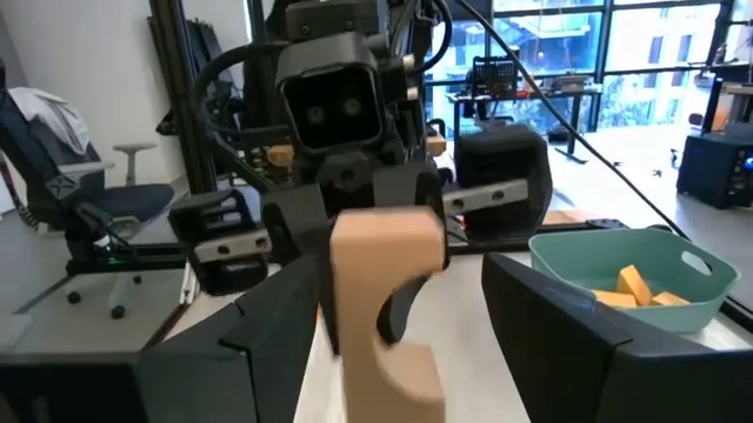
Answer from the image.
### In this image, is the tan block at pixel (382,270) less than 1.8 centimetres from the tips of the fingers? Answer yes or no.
Yes.

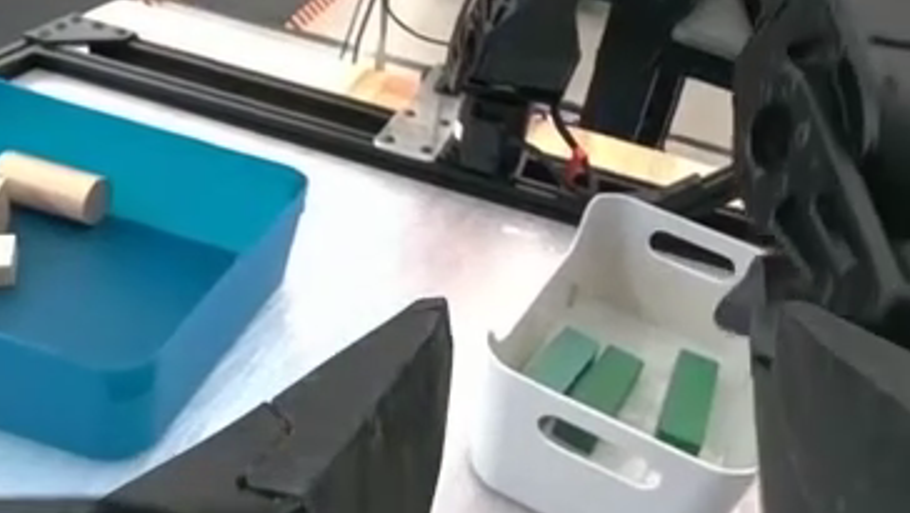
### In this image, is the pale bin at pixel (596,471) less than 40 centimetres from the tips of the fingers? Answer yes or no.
Yes.

